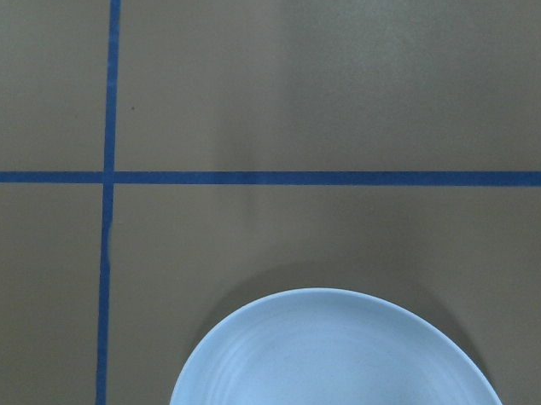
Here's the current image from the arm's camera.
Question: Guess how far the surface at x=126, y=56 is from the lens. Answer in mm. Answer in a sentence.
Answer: The camera sees the surface at x=126, y=56 at a depth of 329 millimeters.

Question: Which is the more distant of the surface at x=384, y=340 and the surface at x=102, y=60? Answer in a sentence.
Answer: Of the surface at x=384, y=340 and the surface at x=102, y=60, the one with the larger depth is the surface at x=102, y=60.

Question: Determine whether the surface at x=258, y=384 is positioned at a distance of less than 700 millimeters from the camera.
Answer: yes

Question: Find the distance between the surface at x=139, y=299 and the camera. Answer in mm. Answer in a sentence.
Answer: The surface at x=139, y=299 appears at a camera distance of 325 millimeters.

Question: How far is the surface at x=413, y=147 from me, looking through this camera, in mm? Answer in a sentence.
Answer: The estimated depth of the surface at x=413, y=147 from the camera is 282 millimeters.

